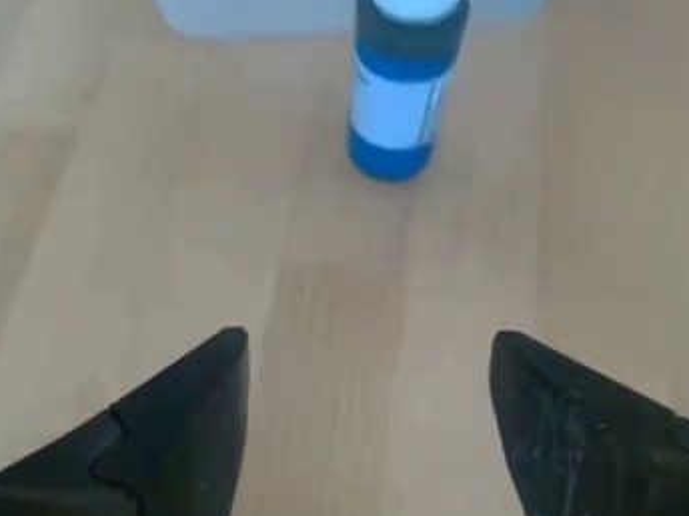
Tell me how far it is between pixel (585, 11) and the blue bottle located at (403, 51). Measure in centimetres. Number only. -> 14.9
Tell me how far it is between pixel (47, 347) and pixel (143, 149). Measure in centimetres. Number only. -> 8.8
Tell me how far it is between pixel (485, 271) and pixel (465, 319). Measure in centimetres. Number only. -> 2.1
